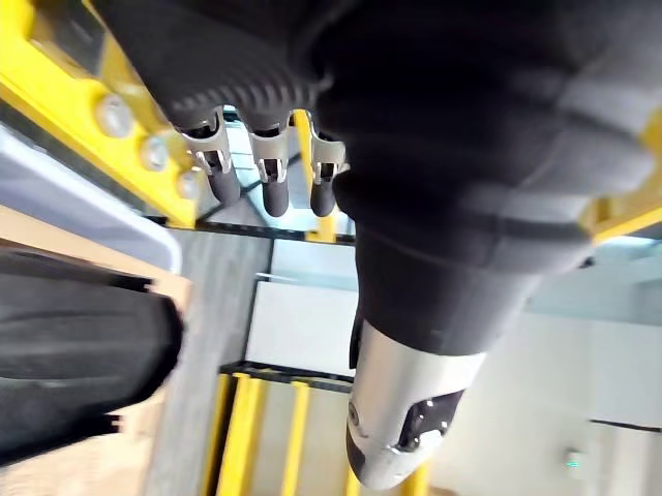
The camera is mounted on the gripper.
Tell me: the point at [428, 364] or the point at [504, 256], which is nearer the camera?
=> the point at [504, 256]
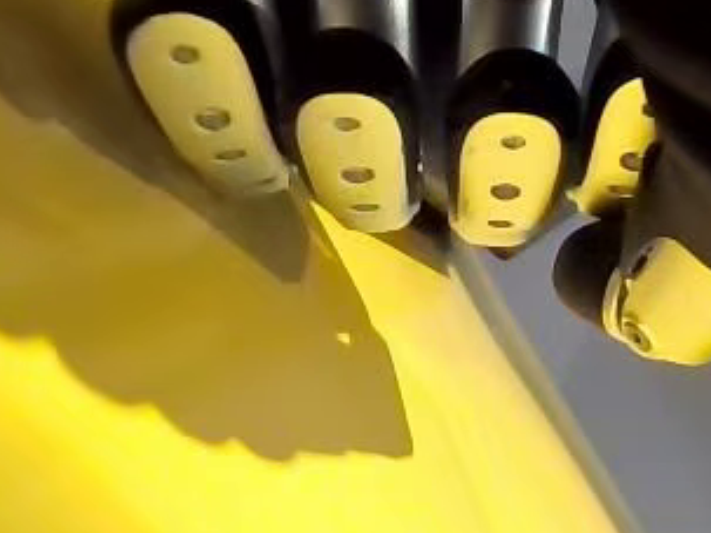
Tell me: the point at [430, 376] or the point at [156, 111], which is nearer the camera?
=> the point at [156, 111]
